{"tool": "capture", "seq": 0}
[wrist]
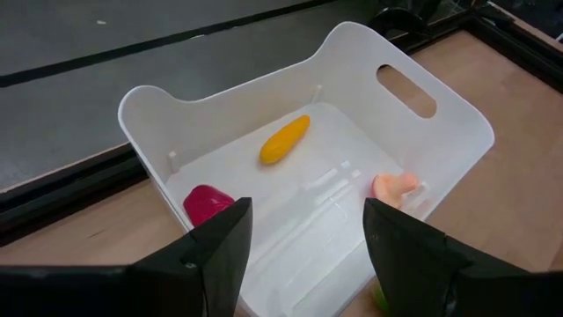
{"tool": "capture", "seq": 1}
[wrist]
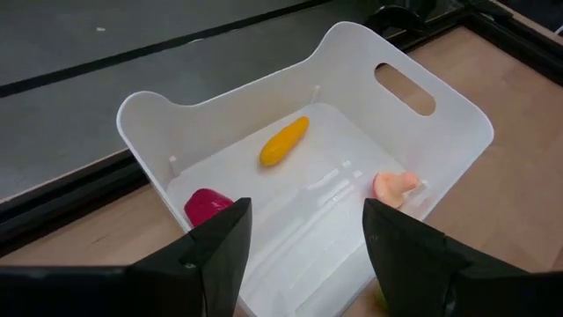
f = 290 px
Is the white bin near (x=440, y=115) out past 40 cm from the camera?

No

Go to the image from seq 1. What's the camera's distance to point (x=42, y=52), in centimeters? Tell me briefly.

Point (x=42, y=52) is at a depth of 131.3 cm.

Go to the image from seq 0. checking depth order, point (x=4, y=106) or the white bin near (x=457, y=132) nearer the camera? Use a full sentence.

Of point (x=4, y=106) and the white bin near (x=457, y=132), nearest the camera position is the white bin near (x=457, y=132).

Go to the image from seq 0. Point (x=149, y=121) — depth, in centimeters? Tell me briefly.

Looking through the camera, point (x=149, y=121) is about 15.8 cm away.

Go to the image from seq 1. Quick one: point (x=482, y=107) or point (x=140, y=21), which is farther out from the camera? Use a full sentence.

Given point (x=140, y=21) and point (x=482, y=107), the farther one from the lens is point (x=140, y=21).

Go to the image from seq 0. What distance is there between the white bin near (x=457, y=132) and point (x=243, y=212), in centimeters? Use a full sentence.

The 3D distance between the white bin near (x=457, y=132) and point (x=243, y=212) comes to 18.2 cm.

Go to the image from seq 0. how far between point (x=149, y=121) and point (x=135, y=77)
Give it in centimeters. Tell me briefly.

The straight-line distance between point (x=149, y=121) and point (x=135, y=77) is 135.9 cm.

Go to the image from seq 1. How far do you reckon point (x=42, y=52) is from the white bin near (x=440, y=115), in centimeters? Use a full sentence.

Measured point to point, point (x=42, y=52) and the white bin near (x=440, y=115) are 172.5 cm apart.

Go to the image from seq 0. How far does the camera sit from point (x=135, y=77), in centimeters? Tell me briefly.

Point (x=135, y=77) has a depth from the camera of 131.3 cm.

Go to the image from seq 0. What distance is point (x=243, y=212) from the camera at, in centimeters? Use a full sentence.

From where the picture was taken, point (x=243, y=212) is about 9.1 cm away.

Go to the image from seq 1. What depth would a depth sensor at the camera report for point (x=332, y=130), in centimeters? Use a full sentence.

Relative to the camera, point (x=332, y=130) sits at a depth of 26.4 cm.

